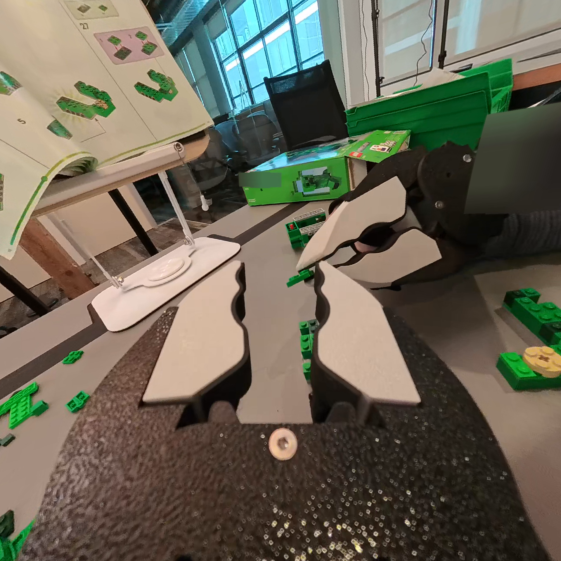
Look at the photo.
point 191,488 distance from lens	1.7 in
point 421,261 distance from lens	6.2 in
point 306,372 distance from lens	6.7 in
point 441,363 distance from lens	2.8 in
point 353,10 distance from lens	120.7 in
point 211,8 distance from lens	169.9 in
